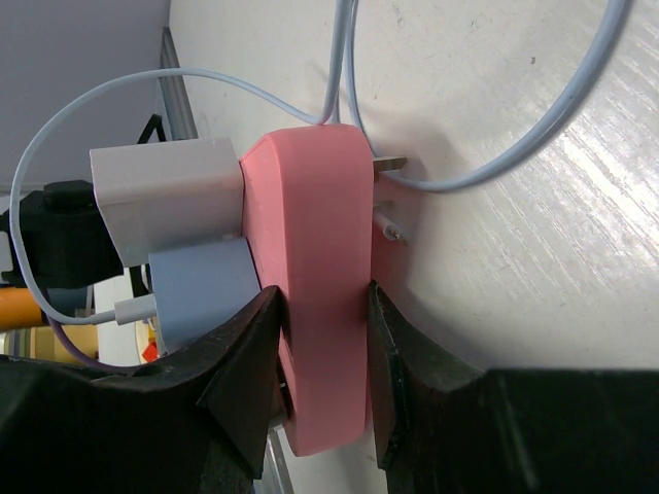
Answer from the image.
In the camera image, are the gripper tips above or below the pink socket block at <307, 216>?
Below

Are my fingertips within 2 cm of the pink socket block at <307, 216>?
No

